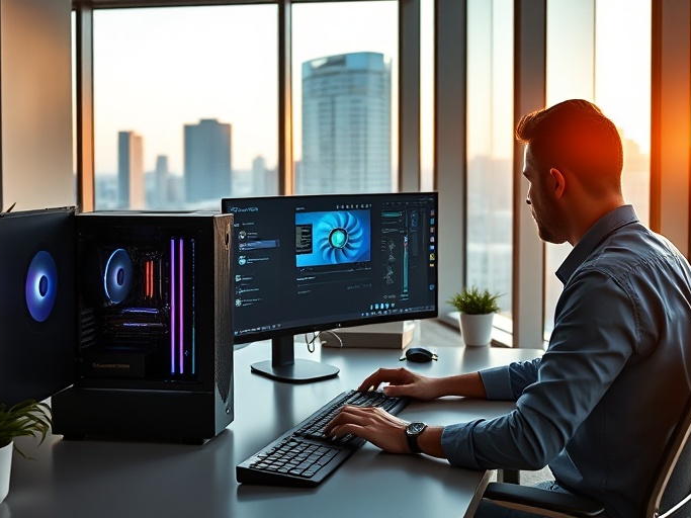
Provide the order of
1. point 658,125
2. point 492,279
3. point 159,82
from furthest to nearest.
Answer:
point 159,82, point 492,279, point 658,125

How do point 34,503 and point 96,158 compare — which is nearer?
point 34,503

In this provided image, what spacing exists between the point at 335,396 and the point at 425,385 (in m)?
0.24

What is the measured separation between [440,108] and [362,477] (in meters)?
5.07

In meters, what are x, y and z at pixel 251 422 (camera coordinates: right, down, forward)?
(-0.22, 0.38, 1.88)

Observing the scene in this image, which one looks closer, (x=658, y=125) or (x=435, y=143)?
(x=658, y=125)

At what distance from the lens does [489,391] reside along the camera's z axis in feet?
6.74

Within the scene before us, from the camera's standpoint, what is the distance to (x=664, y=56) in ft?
10.8

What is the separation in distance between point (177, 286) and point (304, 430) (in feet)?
1.34

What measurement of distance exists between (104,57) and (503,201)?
145 inches

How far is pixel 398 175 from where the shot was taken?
6.63 m

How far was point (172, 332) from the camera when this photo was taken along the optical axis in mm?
1726

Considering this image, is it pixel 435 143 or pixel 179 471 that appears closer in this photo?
pixel 179 471

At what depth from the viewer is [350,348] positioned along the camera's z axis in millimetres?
2698

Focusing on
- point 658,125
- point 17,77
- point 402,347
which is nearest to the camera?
point 402,347

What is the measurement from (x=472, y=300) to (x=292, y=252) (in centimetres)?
80

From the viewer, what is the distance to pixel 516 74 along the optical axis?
178 inches

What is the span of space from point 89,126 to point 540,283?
14.1 feet

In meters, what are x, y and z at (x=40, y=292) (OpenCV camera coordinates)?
(-0.59, 0.07, 1.60)

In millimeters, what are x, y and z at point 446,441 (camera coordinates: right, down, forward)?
(198, 357, 1575)

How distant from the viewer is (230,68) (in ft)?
21.9

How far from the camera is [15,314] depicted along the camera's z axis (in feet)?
4.95

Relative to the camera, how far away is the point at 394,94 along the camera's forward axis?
6617 millimetres
